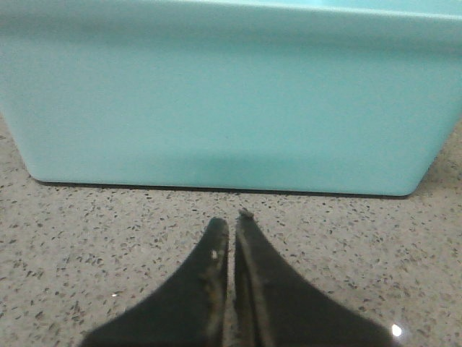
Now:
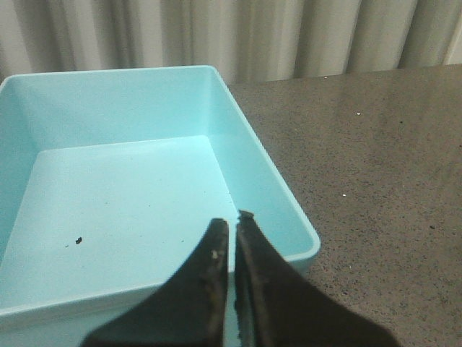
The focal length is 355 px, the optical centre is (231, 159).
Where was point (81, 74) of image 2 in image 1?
out of view
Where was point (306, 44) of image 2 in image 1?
out of view
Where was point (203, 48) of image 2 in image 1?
out of view
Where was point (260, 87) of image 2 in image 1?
hidden
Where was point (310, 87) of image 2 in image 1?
hidden
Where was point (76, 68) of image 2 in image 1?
out of view
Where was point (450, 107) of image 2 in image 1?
out of view
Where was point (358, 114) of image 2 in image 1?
out of view
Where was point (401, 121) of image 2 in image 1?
out of view
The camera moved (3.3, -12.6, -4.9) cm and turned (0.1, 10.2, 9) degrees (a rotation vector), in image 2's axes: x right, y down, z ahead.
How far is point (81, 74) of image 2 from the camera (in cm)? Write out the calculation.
In image 1: out of view, so can't triangulate
Depth by eye ≈ 41.2 cm
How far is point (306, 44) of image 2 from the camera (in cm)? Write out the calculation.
In image 1: out of view, so can't triangulate
Depth by eye ≈ 67.3 cm
